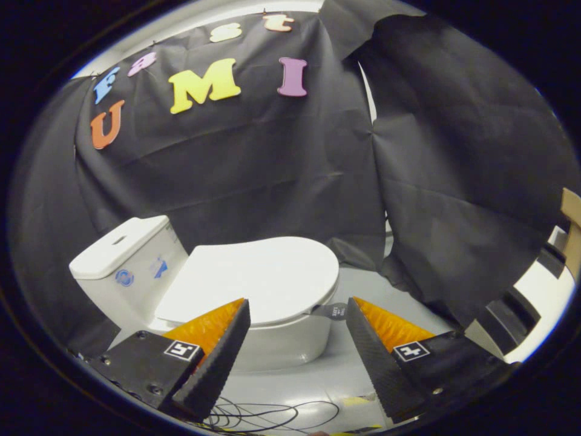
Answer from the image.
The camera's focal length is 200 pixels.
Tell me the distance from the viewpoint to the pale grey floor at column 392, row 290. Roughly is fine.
Around 0.79 meters.
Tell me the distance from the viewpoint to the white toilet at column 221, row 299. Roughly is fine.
Around 0.38 meters.
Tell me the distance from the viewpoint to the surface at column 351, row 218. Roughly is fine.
Around 1.08 meters.
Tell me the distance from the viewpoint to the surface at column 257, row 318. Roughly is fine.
Around 0.32 meters.
